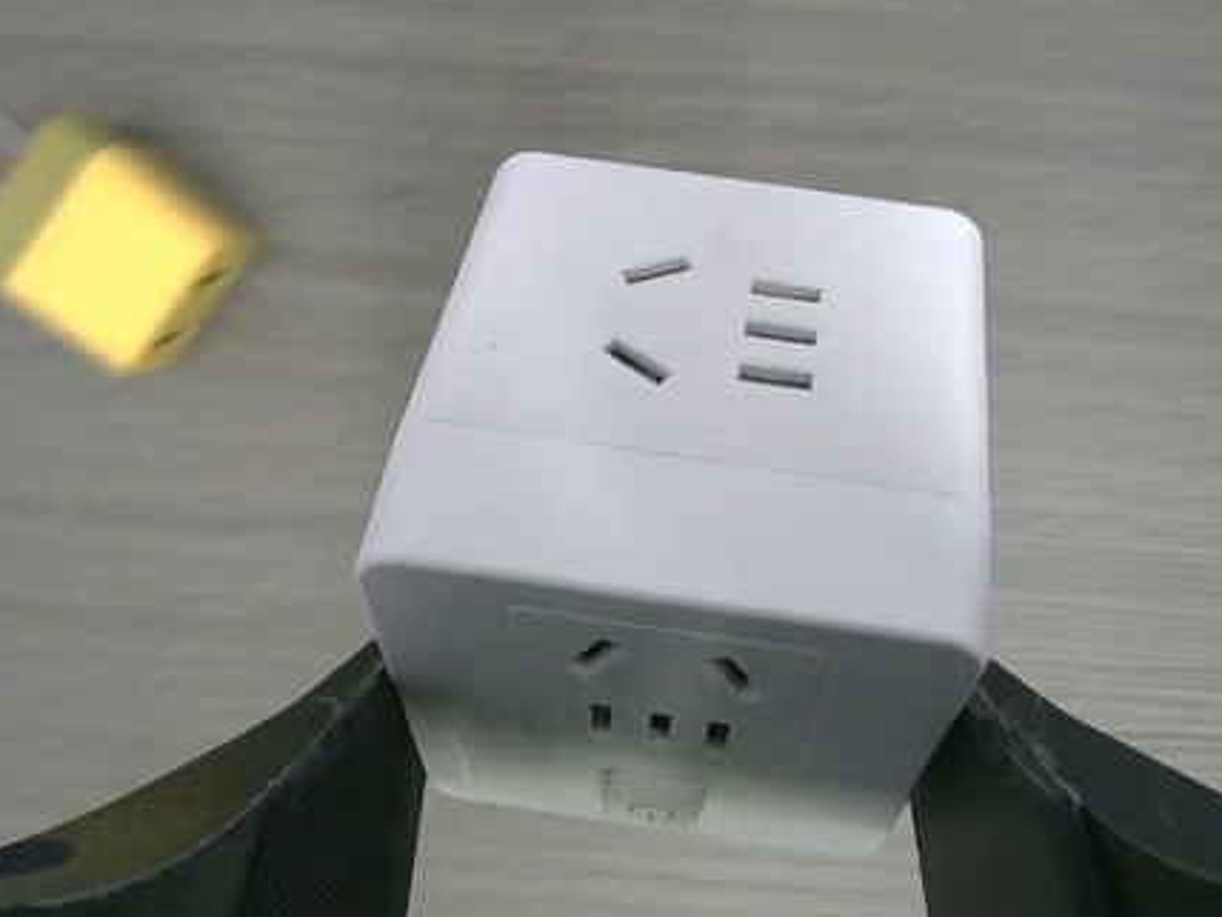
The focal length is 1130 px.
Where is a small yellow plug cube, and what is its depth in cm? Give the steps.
Location: (95, 241)
Opposite edges: (51, 327), (164, 165)
Apparent span = sqrt((164 - 51)**2 + (327 - 165)**2) = 198 px
Real span ~ 4.4 cm
Depth = focal length * real span / apparent span = 1130 * 4.4 / 198 = 25.1 cm
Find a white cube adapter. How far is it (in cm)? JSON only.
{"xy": [675, 555], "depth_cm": 10.1}
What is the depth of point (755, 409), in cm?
11.0
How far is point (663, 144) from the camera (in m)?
0.27
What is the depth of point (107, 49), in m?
0.26
